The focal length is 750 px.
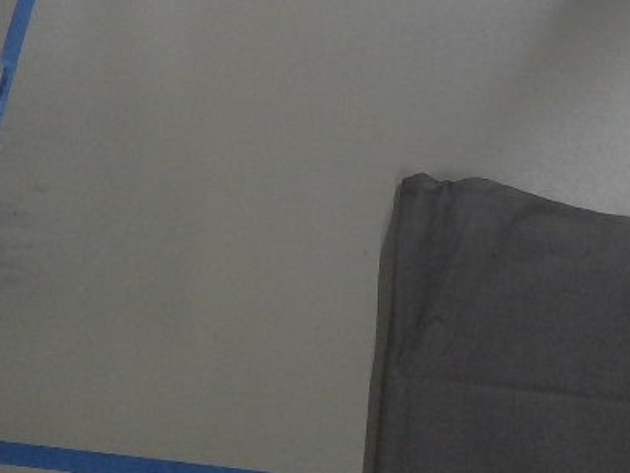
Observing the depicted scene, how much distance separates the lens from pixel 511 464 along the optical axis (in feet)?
1.17

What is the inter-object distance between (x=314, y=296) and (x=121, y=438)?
115 mm

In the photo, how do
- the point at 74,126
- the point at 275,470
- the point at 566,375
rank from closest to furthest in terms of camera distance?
the point at 275,470 → the point at 566,375 → the point at 74,126

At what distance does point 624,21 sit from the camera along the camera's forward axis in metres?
0.46

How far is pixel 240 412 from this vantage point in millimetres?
357

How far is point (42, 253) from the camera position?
1.234 ft

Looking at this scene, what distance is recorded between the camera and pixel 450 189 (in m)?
0.41

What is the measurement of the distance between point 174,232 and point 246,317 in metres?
0.06

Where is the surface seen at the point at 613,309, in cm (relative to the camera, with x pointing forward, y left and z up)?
(39.0, -15.5, -3.8)

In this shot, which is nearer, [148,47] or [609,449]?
[609,449]

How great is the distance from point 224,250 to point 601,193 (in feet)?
0.69

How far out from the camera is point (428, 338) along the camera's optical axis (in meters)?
0.38

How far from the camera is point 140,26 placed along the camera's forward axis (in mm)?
428

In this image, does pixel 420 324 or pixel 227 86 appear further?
pixel 227 86

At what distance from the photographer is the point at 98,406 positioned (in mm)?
352

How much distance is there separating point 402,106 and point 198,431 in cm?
20.9

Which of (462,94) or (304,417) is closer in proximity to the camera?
(304,417)

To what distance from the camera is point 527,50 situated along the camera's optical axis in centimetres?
44.5

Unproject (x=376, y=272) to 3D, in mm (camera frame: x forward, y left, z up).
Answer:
(388, -32, -19)

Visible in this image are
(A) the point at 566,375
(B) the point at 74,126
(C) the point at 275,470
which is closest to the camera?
(C) the point at 275,470

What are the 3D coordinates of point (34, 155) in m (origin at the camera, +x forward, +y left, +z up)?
(0.394, 0.148, 0.043)

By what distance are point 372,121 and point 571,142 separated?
0.11 m
